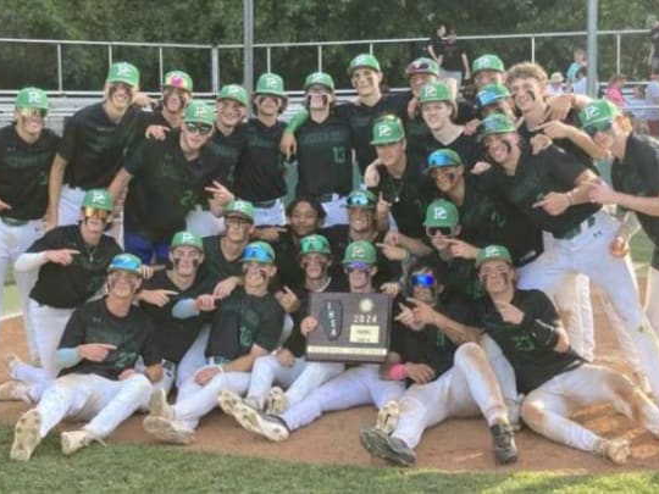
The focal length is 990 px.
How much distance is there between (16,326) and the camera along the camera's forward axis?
10017mm

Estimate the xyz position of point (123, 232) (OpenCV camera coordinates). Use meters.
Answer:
(-1.65, -0.12, 7.90)

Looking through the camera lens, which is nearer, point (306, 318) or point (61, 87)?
point (306, 318)

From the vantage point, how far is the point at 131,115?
7495 mm

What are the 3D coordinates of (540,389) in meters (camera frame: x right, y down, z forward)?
(1.31, 0.89, 6.19)

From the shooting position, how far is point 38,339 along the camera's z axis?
7085 mm

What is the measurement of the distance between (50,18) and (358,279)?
79.2ft

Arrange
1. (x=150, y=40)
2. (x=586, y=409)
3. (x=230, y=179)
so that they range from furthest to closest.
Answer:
1. (x=150, y=40)
2. (x=230, y=179)
3. (x=586, y=409)

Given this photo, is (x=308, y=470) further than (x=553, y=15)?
No

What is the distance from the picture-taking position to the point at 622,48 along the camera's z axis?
24821 millimetres

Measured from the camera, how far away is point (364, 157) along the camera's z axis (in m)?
8.05

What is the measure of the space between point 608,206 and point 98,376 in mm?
3621

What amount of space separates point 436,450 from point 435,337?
959 mm

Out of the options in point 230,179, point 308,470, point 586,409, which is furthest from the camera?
point 230,179

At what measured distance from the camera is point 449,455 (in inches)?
228

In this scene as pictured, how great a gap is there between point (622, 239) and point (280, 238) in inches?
101

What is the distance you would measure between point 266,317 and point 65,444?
171cm

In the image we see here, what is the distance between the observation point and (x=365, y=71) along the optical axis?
7.73 metres

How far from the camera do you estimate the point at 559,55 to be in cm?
2686

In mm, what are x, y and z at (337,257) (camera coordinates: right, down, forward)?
(60, 83, 7483)

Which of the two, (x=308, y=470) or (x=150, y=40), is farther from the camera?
(x=150, y=40)

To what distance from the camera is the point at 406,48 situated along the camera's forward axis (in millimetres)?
28769

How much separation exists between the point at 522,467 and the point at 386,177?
266cm
